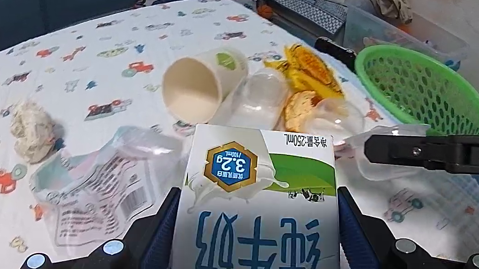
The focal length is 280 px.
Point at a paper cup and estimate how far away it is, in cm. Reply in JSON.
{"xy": [195, 87], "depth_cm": 29.0}
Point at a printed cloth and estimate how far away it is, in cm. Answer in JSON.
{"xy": [68, 71], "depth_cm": 34.5}
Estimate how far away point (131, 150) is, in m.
0.177
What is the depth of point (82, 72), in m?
0.345
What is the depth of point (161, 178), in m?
0.170
